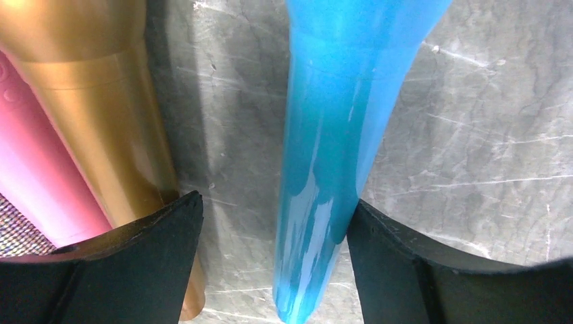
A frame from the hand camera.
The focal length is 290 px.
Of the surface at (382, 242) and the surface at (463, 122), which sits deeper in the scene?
surface at (463, 122)
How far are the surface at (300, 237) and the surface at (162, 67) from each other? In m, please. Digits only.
0.092
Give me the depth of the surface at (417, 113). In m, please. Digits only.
0.121
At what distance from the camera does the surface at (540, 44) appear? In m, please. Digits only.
0.102
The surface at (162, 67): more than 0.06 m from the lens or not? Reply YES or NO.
YES
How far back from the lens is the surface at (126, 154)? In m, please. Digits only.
0.108
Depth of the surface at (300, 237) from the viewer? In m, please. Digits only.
0.129
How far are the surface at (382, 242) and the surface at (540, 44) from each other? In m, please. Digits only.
0.090
